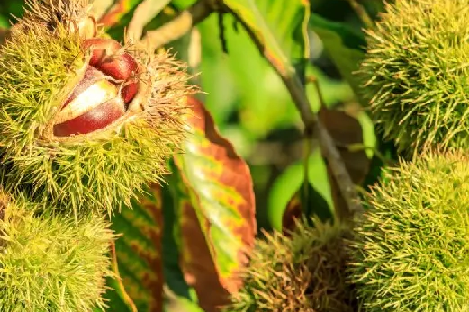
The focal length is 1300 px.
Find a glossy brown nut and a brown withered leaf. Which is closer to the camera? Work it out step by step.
Glossy brown nut: pixel (92, 120), depth ≈ 41.5 cm
Brown withered leaf: pixel (213, 209), depth ≈ 46.8 cm
Depths: 41.5 < 46.8
Closer: glossy brown nut
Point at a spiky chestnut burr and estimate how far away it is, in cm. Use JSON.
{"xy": [81, 107], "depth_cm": 41.4}
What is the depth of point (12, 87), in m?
0.409
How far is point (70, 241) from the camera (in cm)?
41.8
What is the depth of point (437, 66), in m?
0.454
